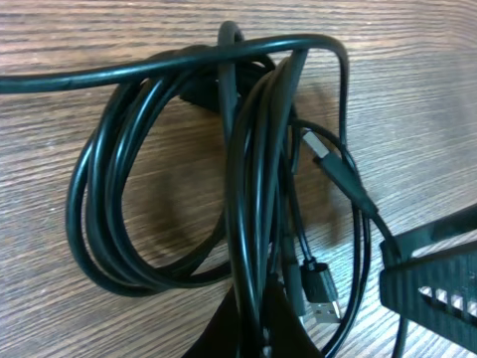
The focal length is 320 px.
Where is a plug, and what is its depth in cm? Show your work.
Position in the image: (317, 282)
Opposite edges: (310, 261), (330, 322)
Size in pixels = sqrt((330 - 310)^2 + (322 - 261)^2) = 64 px
Actual size ≈ 2.9 cm
Distance from the camera = focal length * actual size / size in pixels = 320 * 2.9 / 64 = 14.5 cm
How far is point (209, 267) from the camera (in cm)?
13.7
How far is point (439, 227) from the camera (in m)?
0.158
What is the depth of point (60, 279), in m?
0.108
